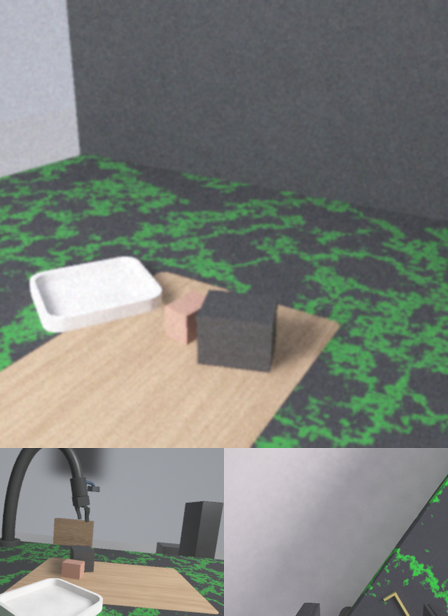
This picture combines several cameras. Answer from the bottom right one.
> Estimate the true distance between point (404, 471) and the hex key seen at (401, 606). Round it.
Approx. 0.86 metres.
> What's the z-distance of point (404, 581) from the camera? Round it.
Approx. 0.23 metres.
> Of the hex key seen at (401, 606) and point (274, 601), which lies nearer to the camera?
The hex key seen at (401, 606).
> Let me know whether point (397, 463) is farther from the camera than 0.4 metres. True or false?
True.
